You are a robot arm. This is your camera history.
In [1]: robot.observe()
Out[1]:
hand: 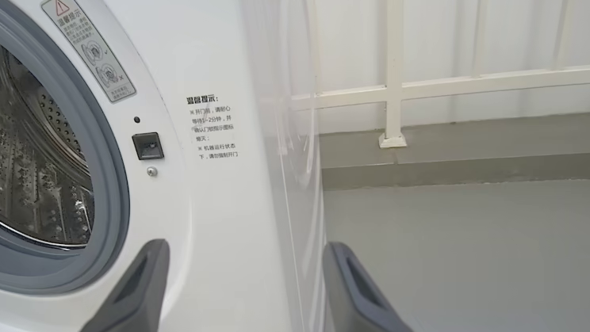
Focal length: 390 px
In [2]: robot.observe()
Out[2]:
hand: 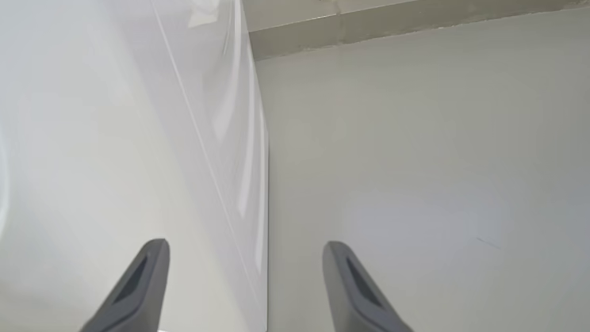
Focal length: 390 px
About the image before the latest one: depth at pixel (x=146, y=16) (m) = 0.231
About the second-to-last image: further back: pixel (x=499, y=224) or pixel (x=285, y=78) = pixel (x=499, y=224)
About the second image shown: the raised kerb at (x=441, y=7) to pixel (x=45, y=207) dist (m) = 0.850
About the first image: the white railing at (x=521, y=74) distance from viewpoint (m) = 0.995
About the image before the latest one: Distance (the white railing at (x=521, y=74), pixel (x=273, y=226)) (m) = 0.922
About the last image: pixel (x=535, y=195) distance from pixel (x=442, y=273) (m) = 0.172
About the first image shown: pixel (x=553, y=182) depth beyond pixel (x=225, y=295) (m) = 0.644
